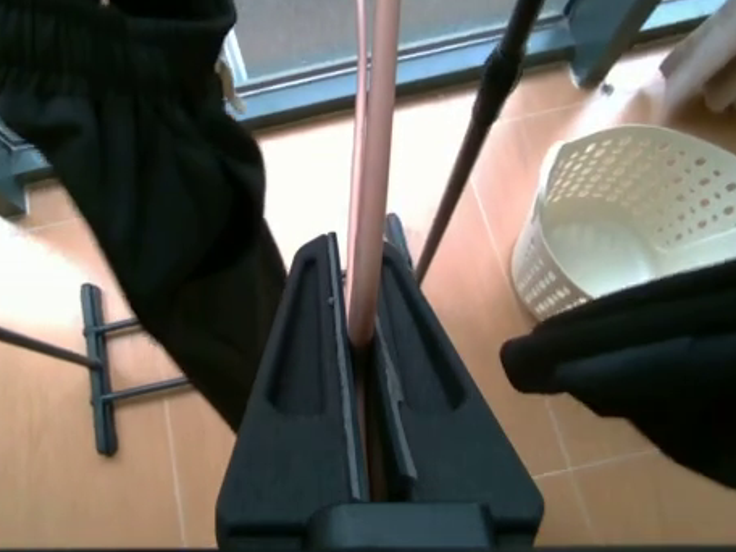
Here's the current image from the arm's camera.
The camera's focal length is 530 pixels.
Pixel x=446, y=273 sits 125 cm from the camera.
Pixel x=543, y=465 lies at roughly 111 cm from the camera.
The camera's distance to pixel x=402, y=212 comes out to 131 cm.
From the camera's viewpoint, the closer of pixel x=436, y=71 and pixel x=627, y=523 is pixel x=627, y=523.
